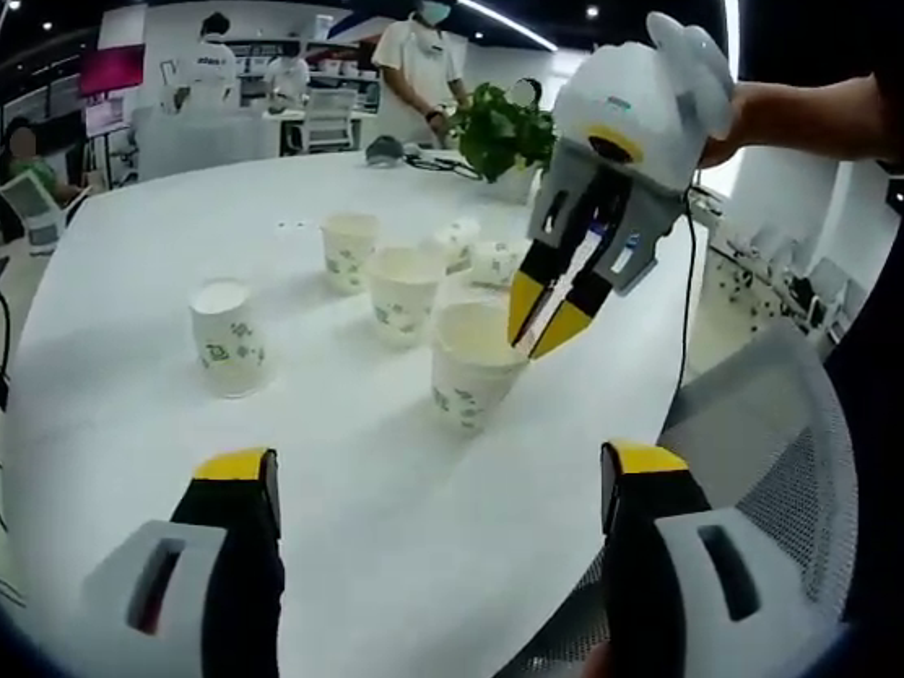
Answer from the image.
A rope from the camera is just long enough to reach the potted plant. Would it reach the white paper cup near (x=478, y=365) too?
yes
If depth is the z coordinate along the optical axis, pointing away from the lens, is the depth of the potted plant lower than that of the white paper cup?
no
